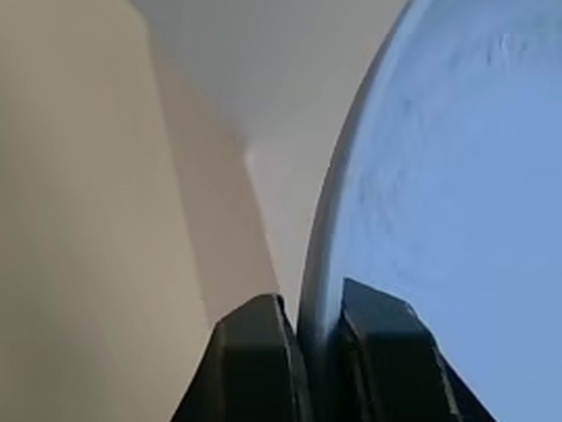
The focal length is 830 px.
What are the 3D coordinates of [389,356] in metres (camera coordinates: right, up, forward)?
(0.010, -0.013, 0.076)

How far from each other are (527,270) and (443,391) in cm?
7.3

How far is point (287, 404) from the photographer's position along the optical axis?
7.0 cm

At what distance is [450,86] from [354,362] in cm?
7.2

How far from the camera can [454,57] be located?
0.453 feet

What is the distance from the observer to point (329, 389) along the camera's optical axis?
3.15 inches

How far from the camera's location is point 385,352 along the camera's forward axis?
76 millimetres

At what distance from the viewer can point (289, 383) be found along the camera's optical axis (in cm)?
7.2

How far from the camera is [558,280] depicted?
145mm

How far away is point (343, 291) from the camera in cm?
8.7

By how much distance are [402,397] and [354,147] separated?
33mm

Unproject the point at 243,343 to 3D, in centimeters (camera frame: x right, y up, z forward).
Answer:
(-0.3, -1.2, 7.6)

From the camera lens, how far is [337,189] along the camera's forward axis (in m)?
0.092

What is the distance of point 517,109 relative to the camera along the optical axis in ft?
0.483

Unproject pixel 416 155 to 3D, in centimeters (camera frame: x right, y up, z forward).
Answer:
(2.1, 0.8, 12.9)
